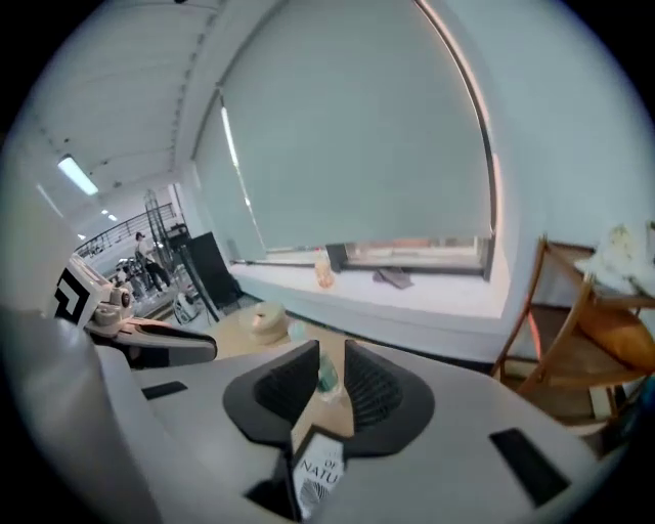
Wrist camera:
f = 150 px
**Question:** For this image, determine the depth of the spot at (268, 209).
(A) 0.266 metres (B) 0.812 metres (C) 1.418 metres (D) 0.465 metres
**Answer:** (C)

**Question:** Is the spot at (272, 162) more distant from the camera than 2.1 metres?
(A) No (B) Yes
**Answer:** (A)

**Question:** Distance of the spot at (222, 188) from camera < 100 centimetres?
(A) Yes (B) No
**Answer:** (B)

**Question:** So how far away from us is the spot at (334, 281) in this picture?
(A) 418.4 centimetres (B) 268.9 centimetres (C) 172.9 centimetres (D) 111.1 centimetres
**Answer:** (D)

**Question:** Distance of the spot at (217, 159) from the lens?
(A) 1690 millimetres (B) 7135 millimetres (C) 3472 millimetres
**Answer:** (A)

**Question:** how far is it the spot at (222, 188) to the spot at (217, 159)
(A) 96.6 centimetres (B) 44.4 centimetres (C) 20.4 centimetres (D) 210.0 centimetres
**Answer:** (B)

